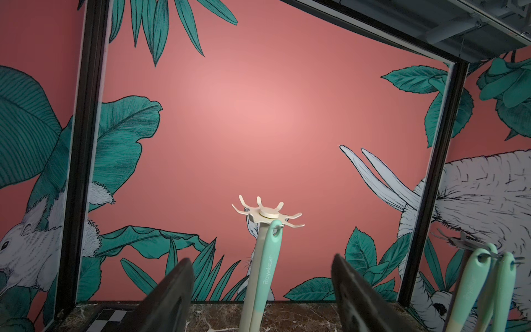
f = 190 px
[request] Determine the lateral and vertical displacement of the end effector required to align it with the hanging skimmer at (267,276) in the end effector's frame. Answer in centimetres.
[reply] right: 0.8; down: 12.2
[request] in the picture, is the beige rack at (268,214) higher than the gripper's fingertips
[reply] yes
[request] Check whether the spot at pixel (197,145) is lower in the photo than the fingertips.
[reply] no
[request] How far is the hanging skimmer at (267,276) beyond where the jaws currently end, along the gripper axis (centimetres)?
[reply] 7.5
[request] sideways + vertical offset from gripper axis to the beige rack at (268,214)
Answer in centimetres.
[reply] right: 1.0; down: 7.6
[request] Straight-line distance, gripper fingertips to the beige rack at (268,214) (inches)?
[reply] 5.6
